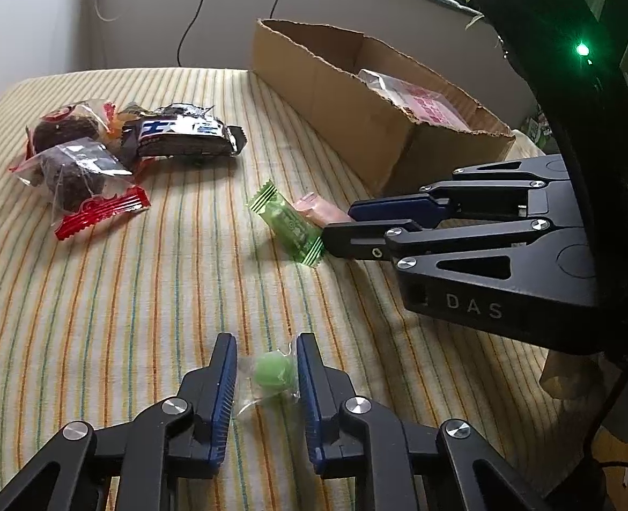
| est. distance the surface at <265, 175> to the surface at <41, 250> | 143mm |
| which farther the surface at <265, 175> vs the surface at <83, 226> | The surface at <265, 175> |
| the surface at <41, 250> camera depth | 122mm |
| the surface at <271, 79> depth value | 298mm |
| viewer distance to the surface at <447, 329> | 161mm |
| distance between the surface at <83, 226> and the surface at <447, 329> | 191mm |
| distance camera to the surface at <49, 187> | 129mm |
